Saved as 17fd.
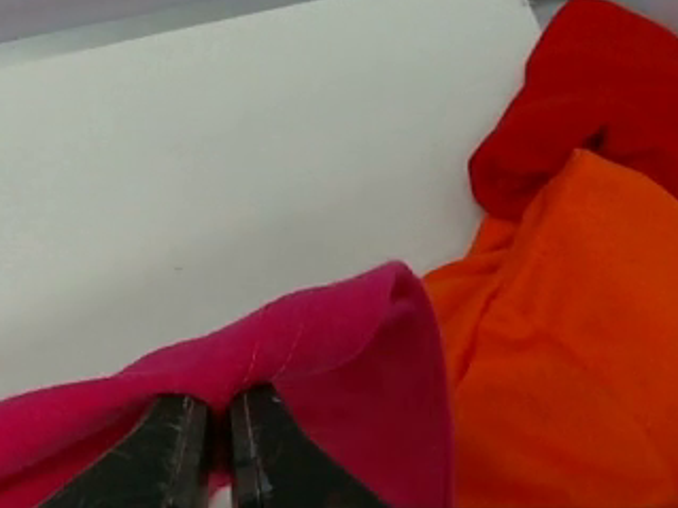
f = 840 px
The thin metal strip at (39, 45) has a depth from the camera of 53.7 cm.
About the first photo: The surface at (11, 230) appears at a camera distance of 48.4 cm.
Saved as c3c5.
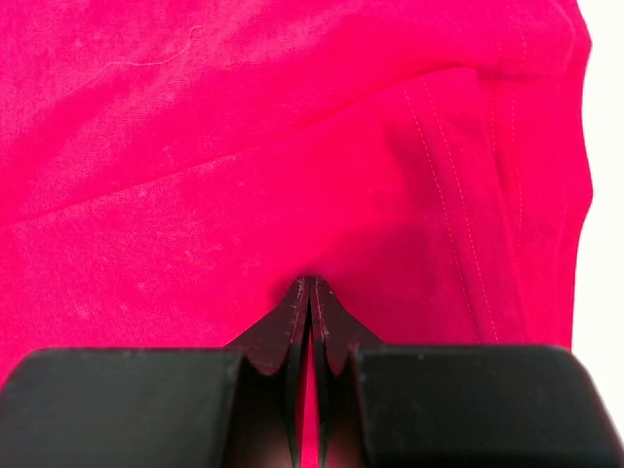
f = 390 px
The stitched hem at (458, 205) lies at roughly 13.1 cm from the camera.
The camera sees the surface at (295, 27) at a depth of 12.9 cm.
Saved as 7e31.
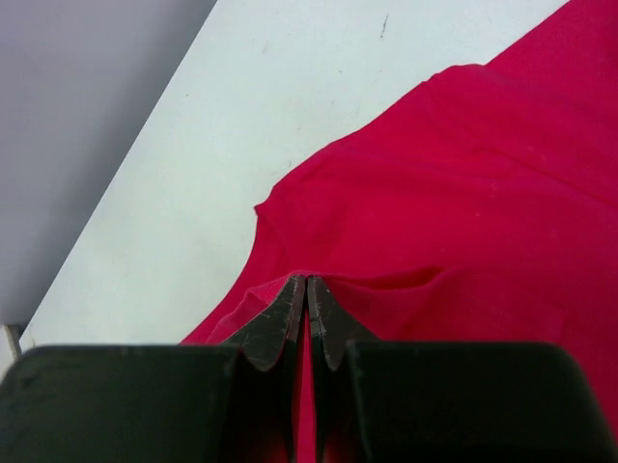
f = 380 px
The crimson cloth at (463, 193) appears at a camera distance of 21.5 cm.
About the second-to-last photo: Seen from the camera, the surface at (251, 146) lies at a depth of 13.7 cm.
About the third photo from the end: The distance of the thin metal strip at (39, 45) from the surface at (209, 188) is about 15.6 cm.
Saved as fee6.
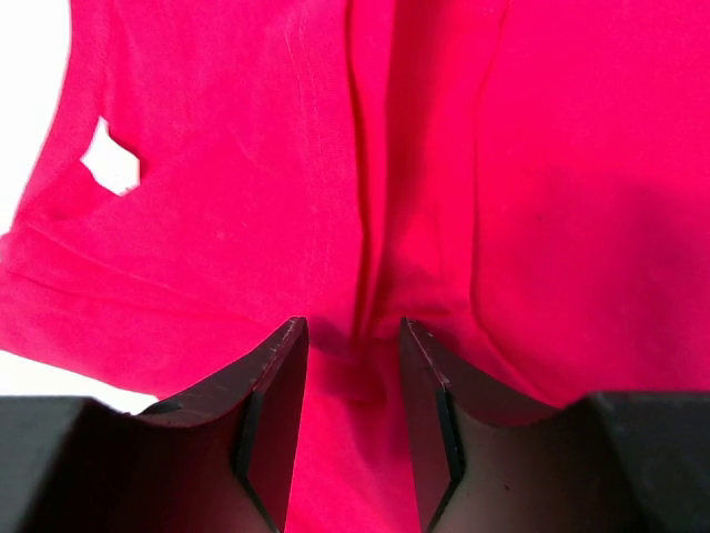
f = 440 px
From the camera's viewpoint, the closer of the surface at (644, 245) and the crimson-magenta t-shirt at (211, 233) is the surface at (644, 245).
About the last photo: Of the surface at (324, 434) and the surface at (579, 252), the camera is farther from the surface at (324, 434).
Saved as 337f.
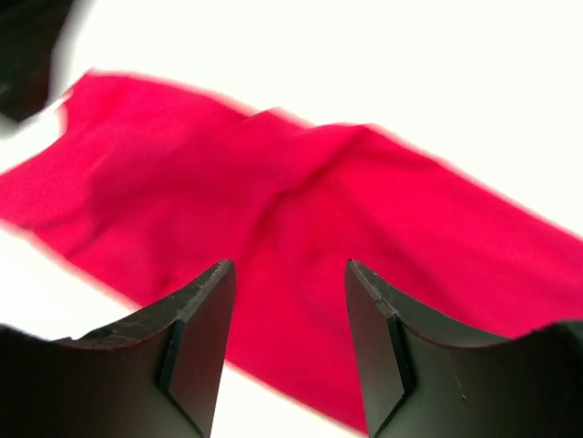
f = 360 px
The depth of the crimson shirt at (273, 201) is 31.7 cm.
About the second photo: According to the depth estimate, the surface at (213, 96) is 13.3 cm from the camera.
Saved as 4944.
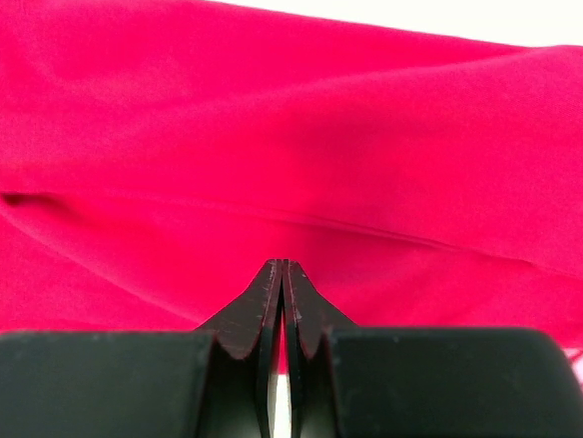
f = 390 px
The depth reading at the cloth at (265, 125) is 18.1 cm.
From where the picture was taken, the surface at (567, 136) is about 18.6 cm away.
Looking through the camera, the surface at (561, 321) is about 21.2 cm away.
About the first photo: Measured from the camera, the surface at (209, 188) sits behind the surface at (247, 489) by 42.4 cm.
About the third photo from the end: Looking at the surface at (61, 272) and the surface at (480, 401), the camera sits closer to the surface at (480, 401).
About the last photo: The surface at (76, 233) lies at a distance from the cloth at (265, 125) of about 10.7 cm.
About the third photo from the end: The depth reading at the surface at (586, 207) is 12.6 cm.
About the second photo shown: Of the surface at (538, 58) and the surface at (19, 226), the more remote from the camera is the surface at (19, 226).
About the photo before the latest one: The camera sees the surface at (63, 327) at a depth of 33.2 cm.
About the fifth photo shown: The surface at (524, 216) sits 28.4 cm from the camera.
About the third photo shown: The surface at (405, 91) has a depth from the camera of 24.7 cm.
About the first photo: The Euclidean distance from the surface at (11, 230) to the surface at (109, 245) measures 6.0 cm.
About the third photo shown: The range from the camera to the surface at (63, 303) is 43.2 cm.
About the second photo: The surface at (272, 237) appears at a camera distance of 13.8 cm.
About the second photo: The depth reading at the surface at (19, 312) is 15.1 cm.
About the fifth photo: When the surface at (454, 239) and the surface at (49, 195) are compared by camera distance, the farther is the surface at (49, 195).
